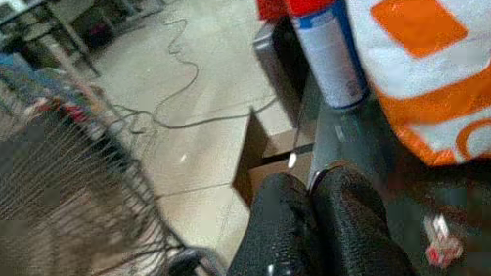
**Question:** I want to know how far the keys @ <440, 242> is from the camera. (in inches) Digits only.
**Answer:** 12.6

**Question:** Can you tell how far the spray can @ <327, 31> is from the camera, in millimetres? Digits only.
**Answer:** 446

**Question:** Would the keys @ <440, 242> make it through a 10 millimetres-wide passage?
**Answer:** No.

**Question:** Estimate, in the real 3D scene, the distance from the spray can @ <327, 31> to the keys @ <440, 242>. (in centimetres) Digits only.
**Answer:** 25.6

